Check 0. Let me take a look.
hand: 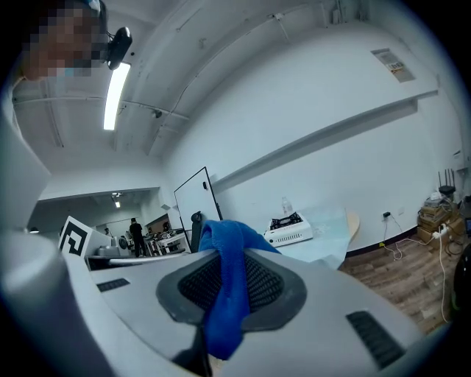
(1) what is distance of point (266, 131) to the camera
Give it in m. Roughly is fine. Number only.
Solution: 1.2
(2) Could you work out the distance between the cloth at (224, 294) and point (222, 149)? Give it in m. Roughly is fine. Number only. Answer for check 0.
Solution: 1.7
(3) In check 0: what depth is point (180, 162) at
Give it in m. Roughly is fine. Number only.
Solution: 2.3
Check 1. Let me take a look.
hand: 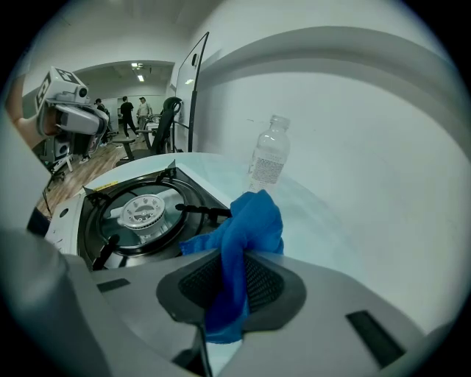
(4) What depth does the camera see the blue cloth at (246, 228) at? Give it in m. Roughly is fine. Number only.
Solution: 0.1
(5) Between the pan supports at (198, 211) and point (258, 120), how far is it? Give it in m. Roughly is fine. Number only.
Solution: 0.7
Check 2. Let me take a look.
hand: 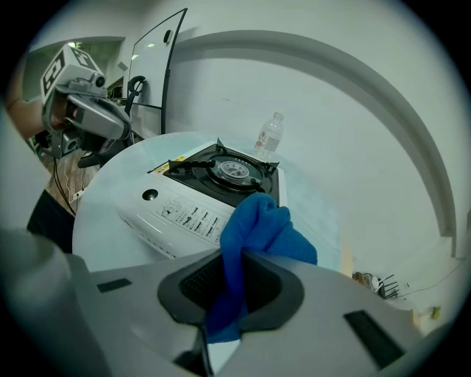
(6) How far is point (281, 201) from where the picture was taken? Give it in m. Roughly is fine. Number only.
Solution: 0.2
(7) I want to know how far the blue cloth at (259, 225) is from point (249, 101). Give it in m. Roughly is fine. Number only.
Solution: 0.9
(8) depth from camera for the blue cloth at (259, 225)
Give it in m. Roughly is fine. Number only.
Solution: 0.1
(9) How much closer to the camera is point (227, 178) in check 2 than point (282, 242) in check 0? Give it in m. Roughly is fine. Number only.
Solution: 0.3
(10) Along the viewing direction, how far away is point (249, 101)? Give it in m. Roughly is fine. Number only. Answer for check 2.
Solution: 0.7
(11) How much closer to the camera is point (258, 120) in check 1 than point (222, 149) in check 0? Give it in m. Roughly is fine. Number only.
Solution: 0.9
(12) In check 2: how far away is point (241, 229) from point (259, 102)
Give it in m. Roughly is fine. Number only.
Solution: 0.9
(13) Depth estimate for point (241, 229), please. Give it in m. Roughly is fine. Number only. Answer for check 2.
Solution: 0.1
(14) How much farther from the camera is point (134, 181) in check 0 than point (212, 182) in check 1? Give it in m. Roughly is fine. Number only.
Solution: 1.7
